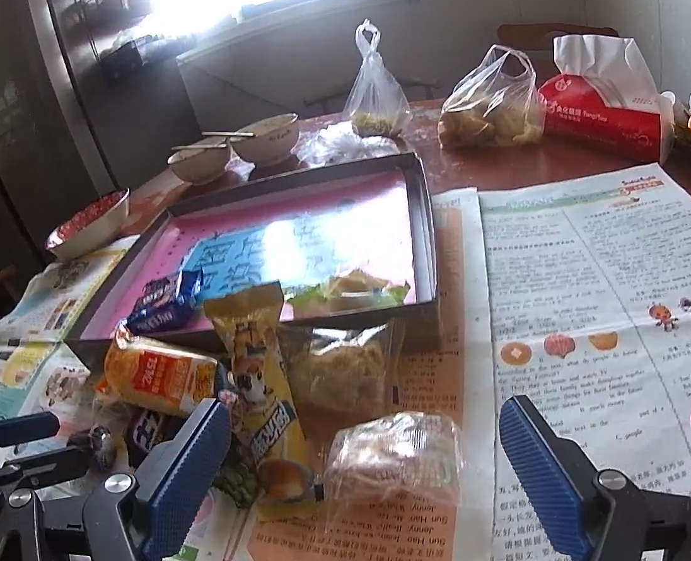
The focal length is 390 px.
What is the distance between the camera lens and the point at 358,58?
1.21 meters

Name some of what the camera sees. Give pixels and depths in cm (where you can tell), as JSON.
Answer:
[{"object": "red tissue pack", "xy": [604, 113], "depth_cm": 35.6}, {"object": "clear-wrapped pastry", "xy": [393, 459]}, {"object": "tall yellow packet", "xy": [262, 377], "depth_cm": 16.9}]

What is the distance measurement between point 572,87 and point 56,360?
0.67m

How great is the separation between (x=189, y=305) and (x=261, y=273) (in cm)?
6.5

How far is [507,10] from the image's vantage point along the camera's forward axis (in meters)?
1.01

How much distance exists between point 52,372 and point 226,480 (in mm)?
264

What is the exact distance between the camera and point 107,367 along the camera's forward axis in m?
0.20

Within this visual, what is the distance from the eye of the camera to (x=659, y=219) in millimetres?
247

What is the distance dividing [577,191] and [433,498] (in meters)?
0.31

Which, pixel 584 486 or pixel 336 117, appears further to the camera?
pixel 336 117

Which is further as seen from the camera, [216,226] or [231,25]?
[231,25]

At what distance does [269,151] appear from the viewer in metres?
0.55

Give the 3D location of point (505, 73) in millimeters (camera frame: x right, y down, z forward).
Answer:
(202, -271, 419)

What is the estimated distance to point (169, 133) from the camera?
119.5 centimetres

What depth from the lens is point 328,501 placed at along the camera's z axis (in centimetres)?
16.5

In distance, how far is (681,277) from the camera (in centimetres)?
20.4

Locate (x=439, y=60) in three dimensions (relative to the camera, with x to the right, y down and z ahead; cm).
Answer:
(31.6, -77.4, 117.3)

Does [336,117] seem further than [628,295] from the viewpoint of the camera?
Yes
